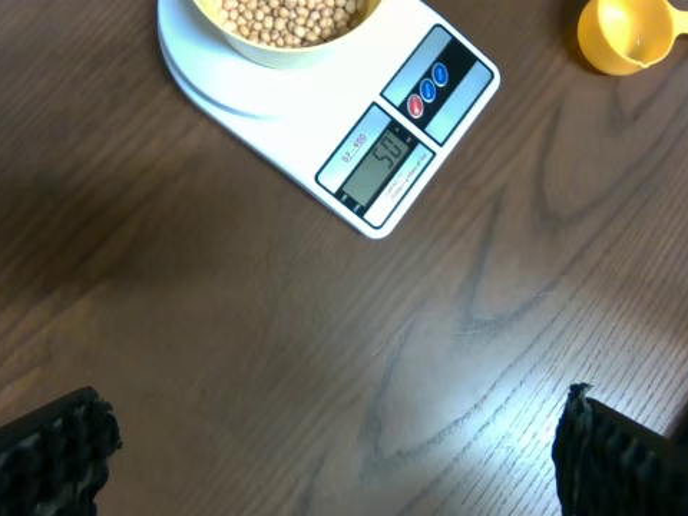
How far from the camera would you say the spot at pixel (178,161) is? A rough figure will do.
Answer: 32 cm
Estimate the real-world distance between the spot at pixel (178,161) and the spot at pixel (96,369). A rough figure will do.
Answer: 15 cm
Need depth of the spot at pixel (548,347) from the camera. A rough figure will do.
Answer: 33 cm
